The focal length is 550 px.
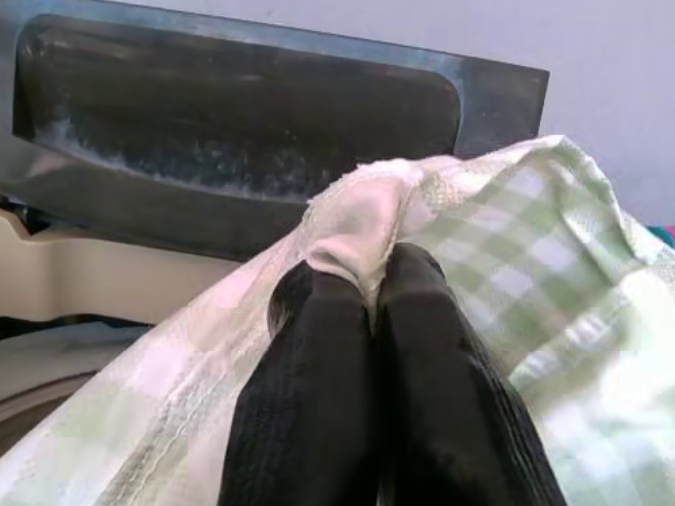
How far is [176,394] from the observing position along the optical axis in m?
0.096

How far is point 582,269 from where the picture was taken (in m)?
0.123

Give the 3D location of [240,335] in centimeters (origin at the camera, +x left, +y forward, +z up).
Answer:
(1.8, 10.0, -1.5)

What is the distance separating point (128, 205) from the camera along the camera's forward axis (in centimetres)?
39.1

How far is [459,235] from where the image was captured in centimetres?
12.0

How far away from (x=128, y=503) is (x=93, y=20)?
377 mm

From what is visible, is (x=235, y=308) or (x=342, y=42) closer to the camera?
(x=235, y=308)

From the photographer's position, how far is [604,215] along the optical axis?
0.403ft

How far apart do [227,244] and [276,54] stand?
0.140 metres

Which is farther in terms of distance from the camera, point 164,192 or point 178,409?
point 164,192

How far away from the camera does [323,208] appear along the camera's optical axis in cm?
9.8

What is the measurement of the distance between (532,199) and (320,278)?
0.065 meters

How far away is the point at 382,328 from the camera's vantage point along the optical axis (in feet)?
0.238

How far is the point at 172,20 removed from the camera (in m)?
0.375

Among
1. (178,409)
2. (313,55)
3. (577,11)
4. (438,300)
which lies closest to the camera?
(438,300)

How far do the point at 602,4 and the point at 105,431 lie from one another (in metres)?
0.572

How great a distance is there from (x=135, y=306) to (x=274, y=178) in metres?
0.152

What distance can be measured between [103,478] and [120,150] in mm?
349

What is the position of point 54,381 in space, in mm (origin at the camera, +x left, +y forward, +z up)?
(221, 420, -100)

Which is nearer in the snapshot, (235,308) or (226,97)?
(235,308)

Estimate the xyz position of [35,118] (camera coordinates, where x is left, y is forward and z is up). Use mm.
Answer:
(224, 391, 100)

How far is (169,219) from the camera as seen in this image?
0.393m

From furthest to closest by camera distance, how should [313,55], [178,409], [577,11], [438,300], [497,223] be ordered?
[577,11] → [313,55] → [497,223] → [178,409] → [438,300]
